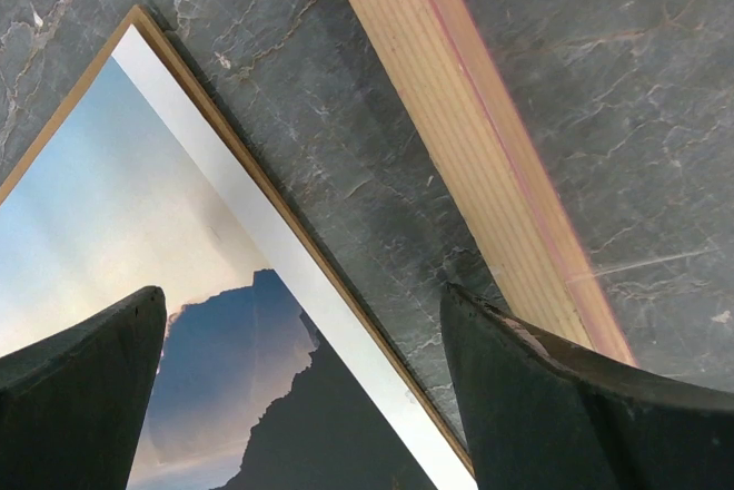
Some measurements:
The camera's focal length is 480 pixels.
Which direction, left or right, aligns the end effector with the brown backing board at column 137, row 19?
Left, judging by the image.
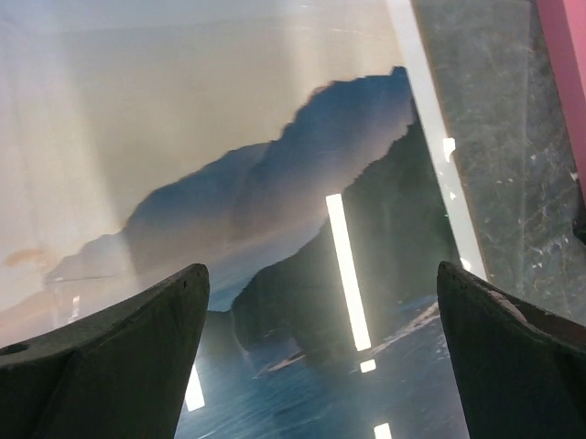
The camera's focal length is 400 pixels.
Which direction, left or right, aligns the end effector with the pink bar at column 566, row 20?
Right, judging by the image.
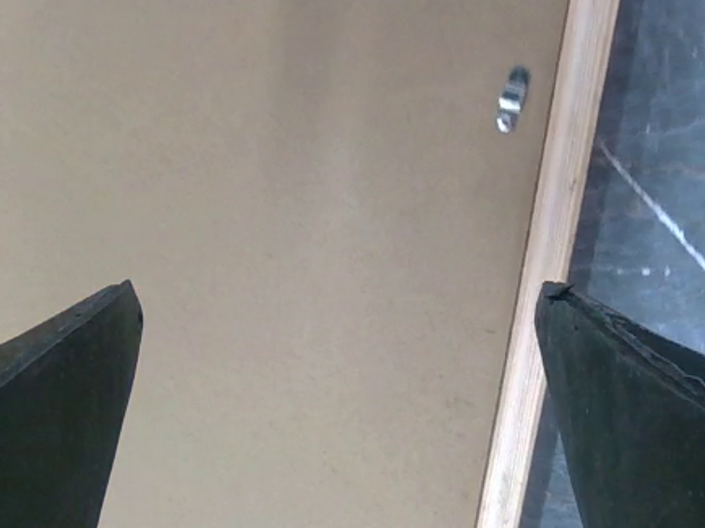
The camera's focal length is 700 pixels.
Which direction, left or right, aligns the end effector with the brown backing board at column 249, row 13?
Left, judging by the image.
